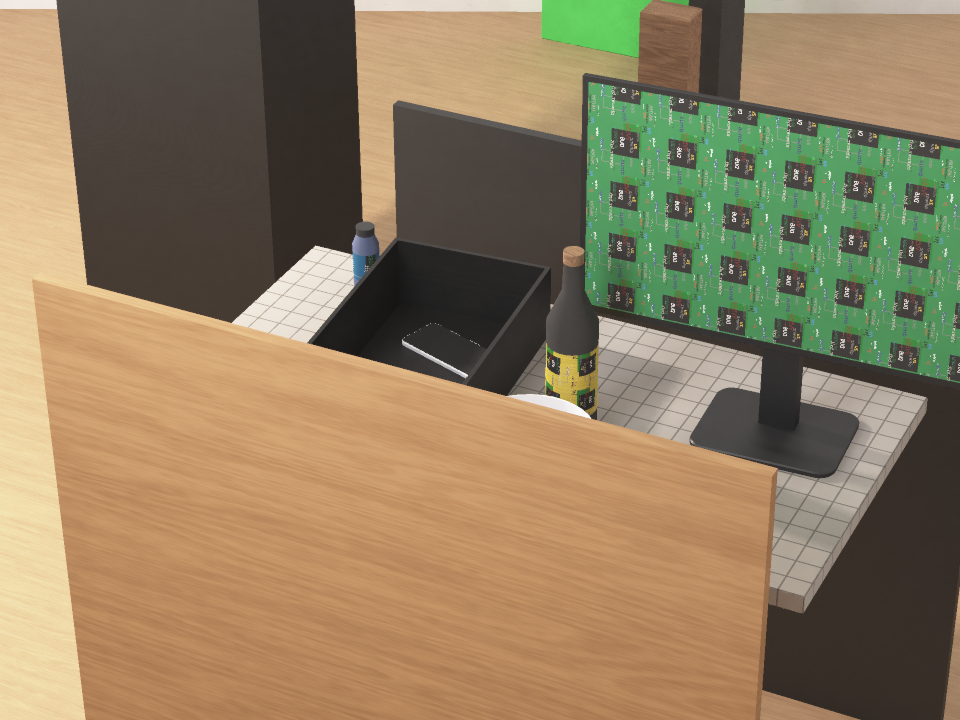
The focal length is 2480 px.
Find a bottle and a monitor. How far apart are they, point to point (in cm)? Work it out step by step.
Bottle: at (364, 249), depth ≈ 396.2 cm
Monitor: at (773, 250), depth ≈ 348.1 cm
Difference in the image plane ≈ 59.6 cm
Depth difference = 396.2 − 348.1 = 48.1 cm
Straight-line distance = √(difference in the image plane² + depth difference²) = √(59.6² + 48.1²) = 76.6 cm
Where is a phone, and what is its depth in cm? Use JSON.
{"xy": [445, 348], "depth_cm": 383.0}
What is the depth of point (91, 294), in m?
3.36
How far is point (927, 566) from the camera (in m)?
4.26
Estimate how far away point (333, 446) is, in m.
3.29
